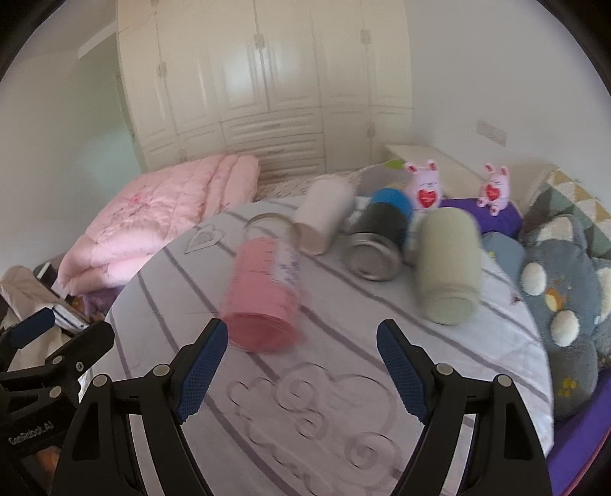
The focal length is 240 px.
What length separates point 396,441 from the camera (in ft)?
0.416

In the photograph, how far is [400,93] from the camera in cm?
143.4

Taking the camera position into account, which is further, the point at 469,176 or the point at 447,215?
the point at 469,176

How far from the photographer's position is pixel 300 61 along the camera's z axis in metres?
1.274

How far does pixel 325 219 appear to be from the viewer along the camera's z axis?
0.894 feet

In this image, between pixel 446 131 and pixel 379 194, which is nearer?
pixel 379 194

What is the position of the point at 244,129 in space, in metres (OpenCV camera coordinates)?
(-0.450, -1.043, 1.606)

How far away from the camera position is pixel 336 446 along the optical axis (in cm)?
13.2

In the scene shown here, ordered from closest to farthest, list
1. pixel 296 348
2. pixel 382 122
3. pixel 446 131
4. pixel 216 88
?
pixel 296 348 → pixel 446 131 → pixel 216 88 → pixel 382 122

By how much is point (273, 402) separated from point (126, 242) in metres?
0.843

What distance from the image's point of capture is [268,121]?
5.208 feet

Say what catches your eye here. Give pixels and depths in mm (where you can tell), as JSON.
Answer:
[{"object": "pale green cup", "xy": [446, 263], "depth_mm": 179}, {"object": "grey plush toy", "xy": [561, 282]}, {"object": "round striped table", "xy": [477, 343], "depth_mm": 172}, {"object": "white cup", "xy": [325, 217], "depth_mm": 273}, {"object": "pink cup", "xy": [264, 293], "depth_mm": 178}]

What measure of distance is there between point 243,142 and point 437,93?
1532 mm

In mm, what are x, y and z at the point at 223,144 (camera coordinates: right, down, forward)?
(-630, -947, 1667)

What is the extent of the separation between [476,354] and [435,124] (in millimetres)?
1751

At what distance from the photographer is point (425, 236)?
21.8 cm

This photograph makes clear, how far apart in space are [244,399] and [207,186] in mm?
1054

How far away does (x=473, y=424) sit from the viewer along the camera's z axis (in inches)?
4.61
